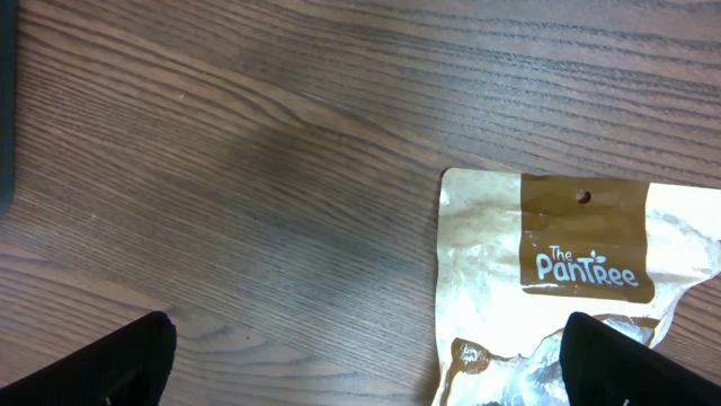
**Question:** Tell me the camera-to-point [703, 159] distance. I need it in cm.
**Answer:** Approximately 19.4 cm.

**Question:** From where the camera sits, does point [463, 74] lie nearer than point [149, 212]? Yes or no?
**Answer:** Yes

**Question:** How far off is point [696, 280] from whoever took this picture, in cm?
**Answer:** About 21.1 cm.

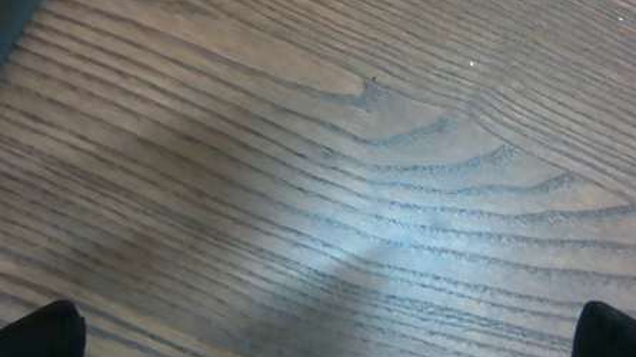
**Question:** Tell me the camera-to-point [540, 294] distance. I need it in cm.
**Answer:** Approximately 19.5 cm.

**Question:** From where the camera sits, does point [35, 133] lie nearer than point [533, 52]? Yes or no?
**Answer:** Yes

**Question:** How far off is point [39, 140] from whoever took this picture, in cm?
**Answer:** About 18.0 cm.

